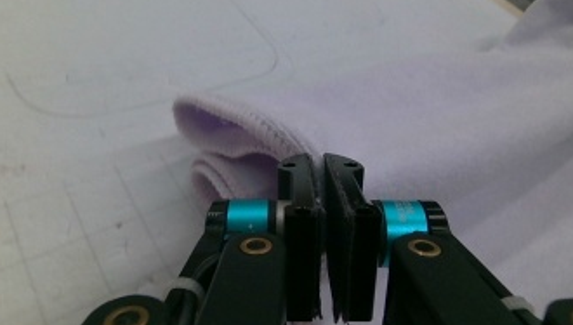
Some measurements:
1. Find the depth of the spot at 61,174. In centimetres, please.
Maybe 15 cm.
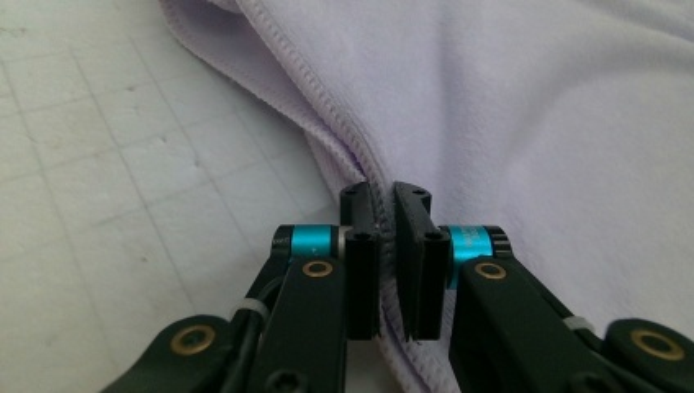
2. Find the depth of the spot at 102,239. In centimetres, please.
Maybe 10 cm.
